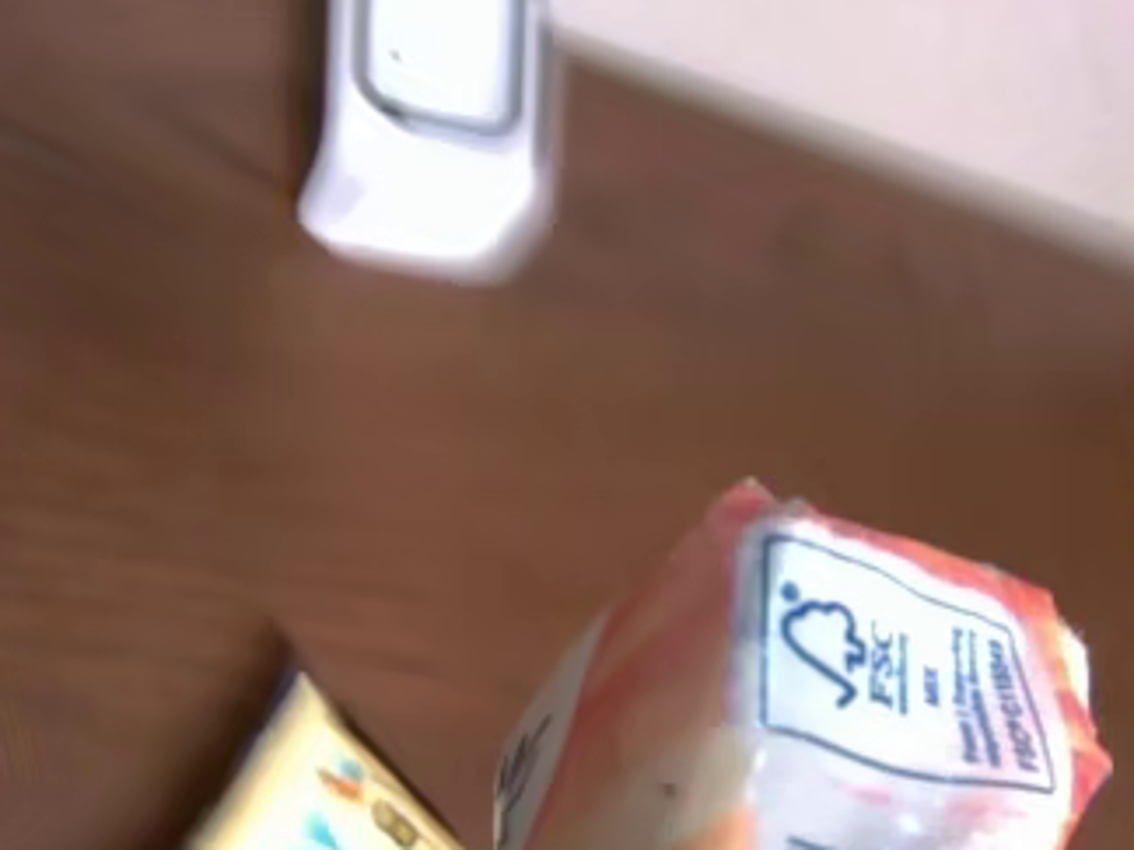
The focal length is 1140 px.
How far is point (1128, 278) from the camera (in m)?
0.871
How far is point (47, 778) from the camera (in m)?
0.361
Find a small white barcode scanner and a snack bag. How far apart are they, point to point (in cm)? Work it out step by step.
Small white barcode scanner: pixel (428, 197), depth ≈ 45.6 cm
Snack bag: pixel (810, 764), depth ≈ 7.1 cm
Gap across the image ≈ 18.0 cm
Depth gap = 45.6 − 7.1 = 38.5 cm
Straight-line distance = √(gap across the image² + depth gap²) = √(18.0² + 38.5²) = 42.5 cm
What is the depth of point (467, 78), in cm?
45.8
